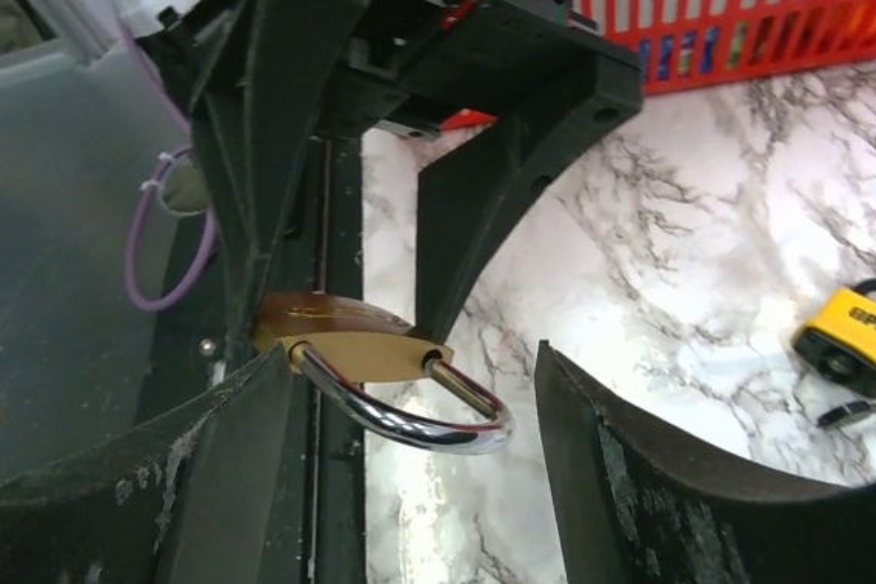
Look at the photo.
> Which of the yellow padlock at column 859, row 344 or the brass padlock at column 341, row 341 could the wrist camera touch with a shorter straight move?
the brass padlock
> Would nudging the brass padlock at column 341, row 341 leftward in the camera's view give it more room from the yellow padlock at column 859, row 344?
yes
> Which way, left or right, should the view swing so the shot moves off the brass padlock at column 341, row 341 and onto the yellow padlock at column 859, row 344?
right
